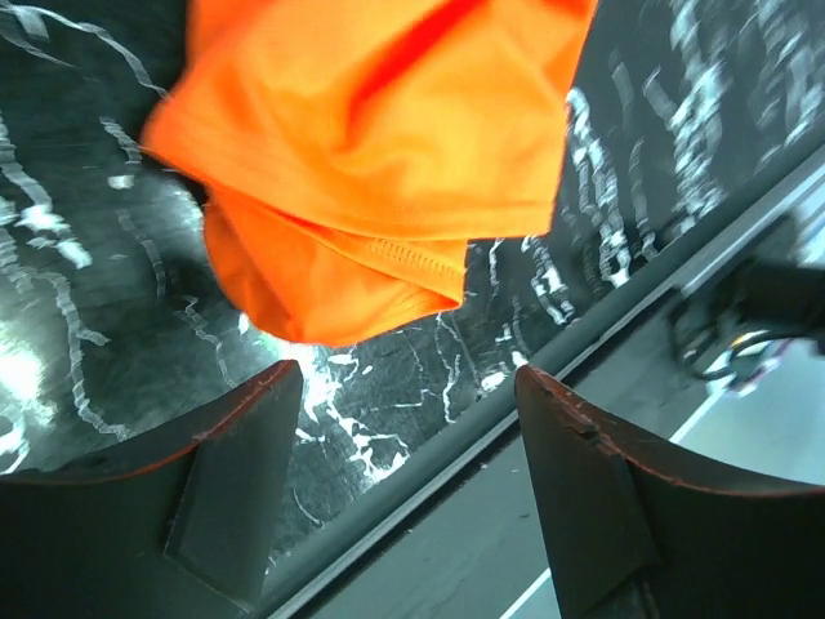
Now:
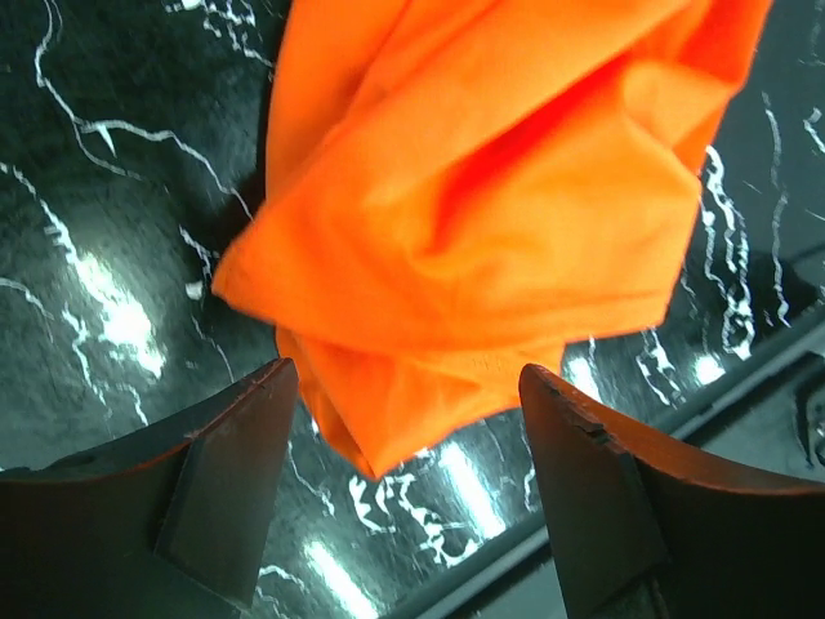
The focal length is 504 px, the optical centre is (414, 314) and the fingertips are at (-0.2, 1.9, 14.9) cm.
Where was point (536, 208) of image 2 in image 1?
[432, 111]
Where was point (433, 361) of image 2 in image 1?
[352, 249]
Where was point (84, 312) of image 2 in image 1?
[15, 194]
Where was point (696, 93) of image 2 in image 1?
[554, 22]
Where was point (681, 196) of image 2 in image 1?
[551, 114]
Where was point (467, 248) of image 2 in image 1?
[375, 143]
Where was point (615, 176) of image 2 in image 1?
[497, 87]
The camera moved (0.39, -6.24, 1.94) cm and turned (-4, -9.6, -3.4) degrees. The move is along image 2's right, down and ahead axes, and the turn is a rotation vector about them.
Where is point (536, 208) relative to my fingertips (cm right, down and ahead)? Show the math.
Match in image 1: (432, 111)
Lens distortion: small
With the camera's turn undone = (432, 111) rotated by (4, 9.6, 3.4) degrees = (534, 68)
Parallax in y = 68 - 208 = -140 px
Pixels from centre = 68 - 314 = -246 px
Depth = (focal length × move down - pixels from centre × move ahead) / parallax = (504 × (-6.24) - (-246) × 1.94) / (-140) = (-3144.96 - (-477.24)) / (-140) = -2667.72 / (-140) = 19.1 cm
Right of the camera = (x - centre x) × depth / focal length = (536 - 414) × 19.1 / 504 = 4.6 cm
Down from the camera = (y - centre y) × depth / focal length = (208 - 314) × 19.1 / 504 = -4.0 cm
Offset = (right, down, depth) - fingertips = (4.6, -4.0, 19.1) - (-0.2, 1.9, 14.9) = (4.8, -5.9, 4.2) cm
Between the fingers? no
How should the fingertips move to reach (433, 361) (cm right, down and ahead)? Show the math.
Match in image 1: (352, 249)
Lens distortion: small
With the camera's turn undone = (352, 249) rotated by (4, 9.6, 3.4) degrees = (442, 212)
Parallax in y = 212 - 361 = -149 px
Pixels from centre = 212 - 314 = -102 px
Depth = (focal length × move down - pixels from centre × move ahead) / parallax = (504 × (-6.24) - (-102) × 1.94) / (-149) = (-3144.96 - (-197.88)) / (-149) = -2947.08 / (-149) = 19.8 cm
Right of the camera = (x - centre x) × depth / focal length = (433 - 414) × 19.8 / 504 = 0.7 cm
Down from the camera = (y - centre y) × depth / focal length = (361 - 314) × 19.8 / 504 = 1.8 cm
Offset = (right, down, depth) - fingertips = (0.7, 1.8, 19.8) - (-0.2, 1.9, 14.9) = (0.9, -0.1, 4.9) cm
Between the fingers? no
